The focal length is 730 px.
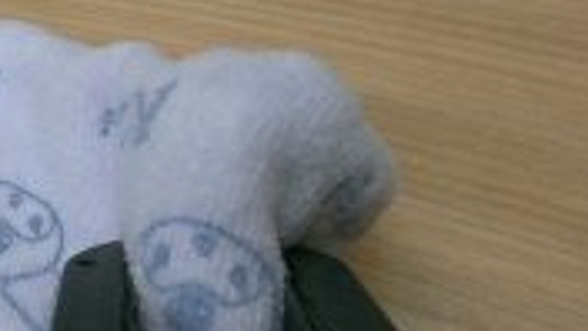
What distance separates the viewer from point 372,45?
154 mm

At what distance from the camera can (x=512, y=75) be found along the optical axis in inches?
5.80

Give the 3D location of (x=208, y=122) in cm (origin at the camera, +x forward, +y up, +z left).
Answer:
(9.0, 0.5, 1.1)

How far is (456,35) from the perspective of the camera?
0.154 metres

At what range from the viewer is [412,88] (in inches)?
5.81

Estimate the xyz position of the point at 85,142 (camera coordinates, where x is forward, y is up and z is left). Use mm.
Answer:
(112, 4, 33)

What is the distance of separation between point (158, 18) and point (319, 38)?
3.6 centimetres

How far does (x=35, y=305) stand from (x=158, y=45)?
0.256 feet

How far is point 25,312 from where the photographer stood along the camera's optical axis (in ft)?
0.315

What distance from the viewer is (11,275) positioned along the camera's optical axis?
0.327ft

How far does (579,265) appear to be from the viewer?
0.411 feet

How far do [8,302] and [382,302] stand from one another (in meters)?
0.060

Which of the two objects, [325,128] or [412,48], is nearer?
[325,128]

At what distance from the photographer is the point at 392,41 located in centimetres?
15.4

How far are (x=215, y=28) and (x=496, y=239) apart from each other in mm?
73

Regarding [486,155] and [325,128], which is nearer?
[325,128]

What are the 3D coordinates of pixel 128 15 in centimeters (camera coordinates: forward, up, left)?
(16.6, 3.4, 3.8)

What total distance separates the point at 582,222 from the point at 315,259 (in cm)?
5.5

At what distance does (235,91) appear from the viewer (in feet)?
0.301
